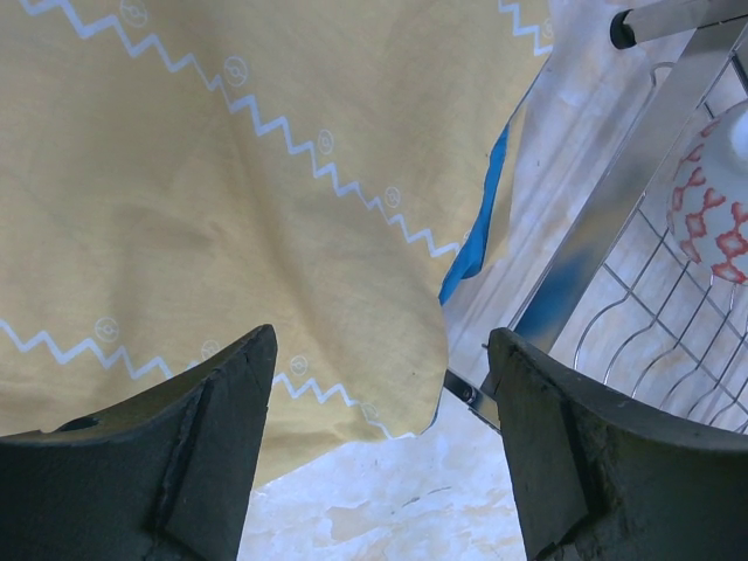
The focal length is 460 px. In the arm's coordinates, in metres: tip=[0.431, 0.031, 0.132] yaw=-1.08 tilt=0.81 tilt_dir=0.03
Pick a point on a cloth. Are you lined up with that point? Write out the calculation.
Cloth: pixel (224, 168)
Where the gripper would land if it went straight down: (319, 300)
Offset right in the picture ≈ -0.036 m
Offset up in the picture ≈ 0.061 m
Picture right, in the arm's axes = (cos(yaw), sin(yaw)) = (cos(-1.08), sin(-1.08)) = (0.471, -0.882)
Picture up, in the arm's axes = (-sin(yaw), cos(yaw)) = (0.882, 0.471)
Move = offset right × picture right + offset up × picture up = -0.036 × (0.471, -0.882) + 0.061 × (0.882, 0.471) = (0.037, 0.060) m
Goal = tip + move = (0.431, 0.031) + (0.037, 0.060) = (0.468, 0.091) m
Distance to move = √(0.037² + 0.060²) = 0.070 m
Lined up (within 0.02 m)? 0.070 ≥ 0.02, so no
